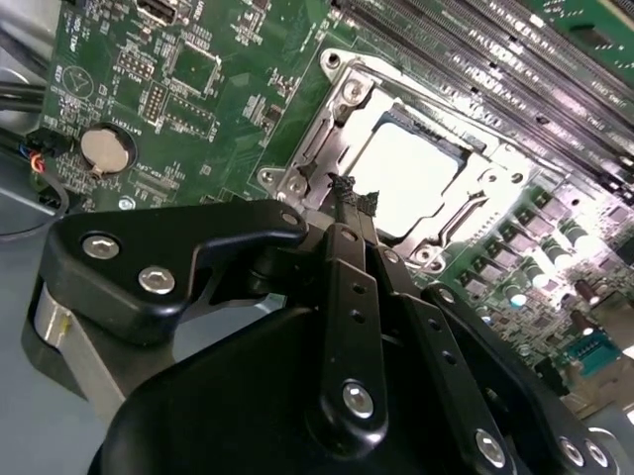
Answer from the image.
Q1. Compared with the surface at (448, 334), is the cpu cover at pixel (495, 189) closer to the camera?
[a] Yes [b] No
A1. b

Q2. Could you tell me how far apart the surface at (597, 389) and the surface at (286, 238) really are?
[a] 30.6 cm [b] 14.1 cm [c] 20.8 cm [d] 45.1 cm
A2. c

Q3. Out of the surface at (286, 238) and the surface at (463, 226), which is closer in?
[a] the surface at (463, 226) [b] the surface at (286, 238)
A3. b

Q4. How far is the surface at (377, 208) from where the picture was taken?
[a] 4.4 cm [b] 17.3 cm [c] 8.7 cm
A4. b

